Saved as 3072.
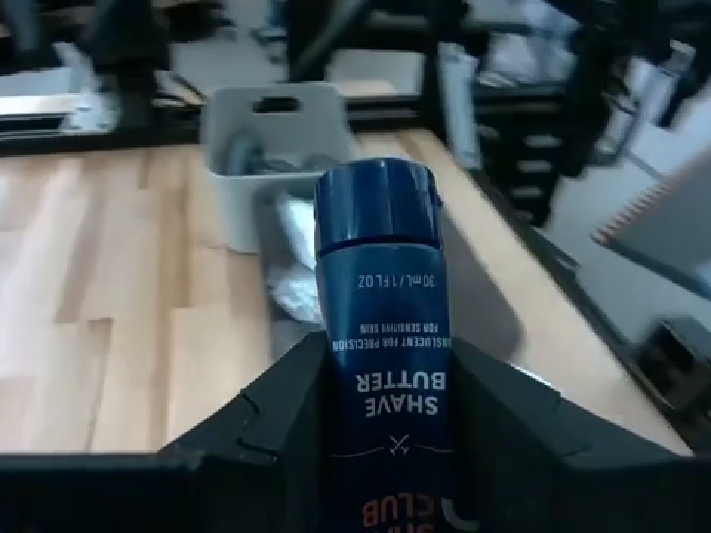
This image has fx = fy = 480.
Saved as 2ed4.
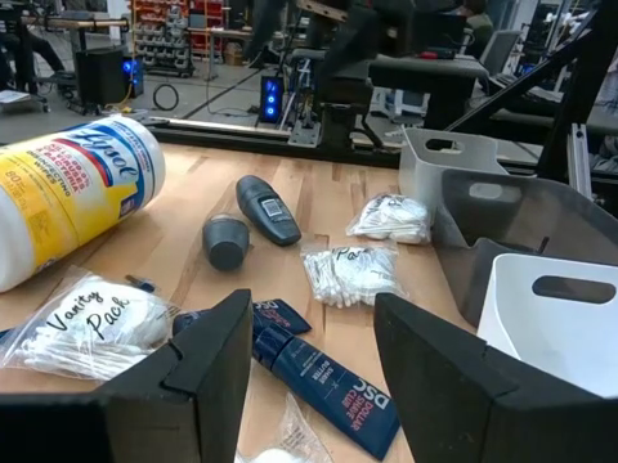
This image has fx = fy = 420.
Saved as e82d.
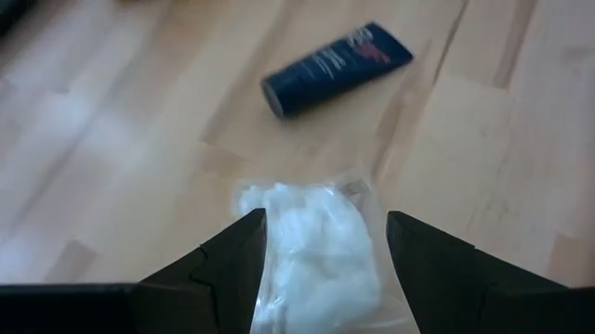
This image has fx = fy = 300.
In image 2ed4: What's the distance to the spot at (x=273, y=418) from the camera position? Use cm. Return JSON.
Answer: {"value_cm": 25.8}
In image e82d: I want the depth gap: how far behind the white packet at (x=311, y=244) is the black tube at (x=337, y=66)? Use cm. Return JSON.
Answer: {"value_cm": 2.9}
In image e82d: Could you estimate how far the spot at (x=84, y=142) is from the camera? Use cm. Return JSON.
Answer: {"value_cm": 22.1}
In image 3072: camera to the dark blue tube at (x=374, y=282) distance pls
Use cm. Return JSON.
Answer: {"value_cm": 9.1}
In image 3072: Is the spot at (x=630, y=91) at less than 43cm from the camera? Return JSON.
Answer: {"value": false}
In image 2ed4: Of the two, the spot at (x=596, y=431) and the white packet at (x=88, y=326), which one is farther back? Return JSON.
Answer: {"value": "white packet at (x=88, y=326)"}
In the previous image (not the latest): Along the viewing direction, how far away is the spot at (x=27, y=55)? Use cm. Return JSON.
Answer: {"value_cm": 312.9}
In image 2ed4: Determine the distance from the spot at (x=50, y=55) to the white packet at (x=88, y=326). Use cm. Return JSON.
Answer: {"value_cm": 392.6}
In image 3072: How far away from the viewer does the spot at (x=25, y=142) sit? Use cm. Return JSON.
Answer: {"value_cm": 52.7}
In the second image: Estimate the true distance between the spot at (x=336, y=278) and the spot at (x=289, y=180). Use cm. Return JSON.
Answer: {"value_cm": 25.0}
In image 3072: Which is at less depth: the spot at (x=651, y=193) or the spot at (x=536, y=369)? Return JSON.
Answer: {"value": "spot at (x=536, y=369)"}
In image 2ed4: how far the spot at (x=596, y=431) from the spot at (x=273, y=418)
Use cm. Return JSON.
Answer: {"value_cm": 24.1}
